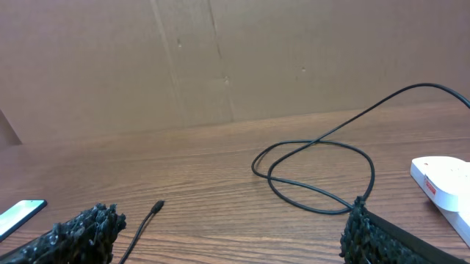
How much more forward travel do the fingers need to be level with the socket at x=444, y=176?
about 153 mm
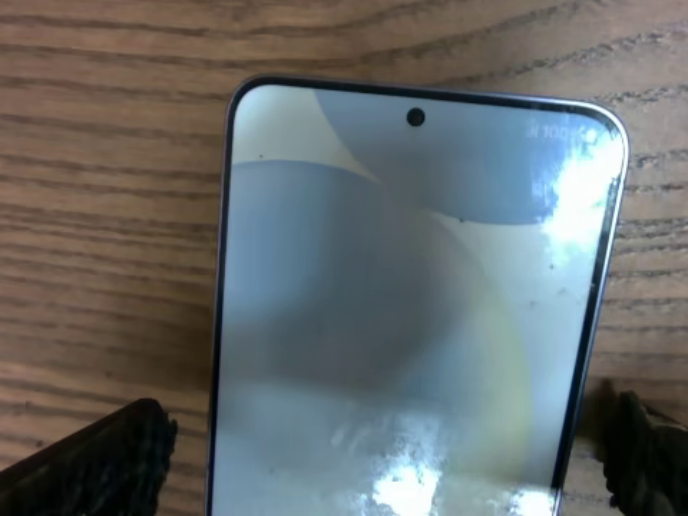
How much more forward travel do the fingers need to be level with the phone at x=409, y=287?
about 9 mm
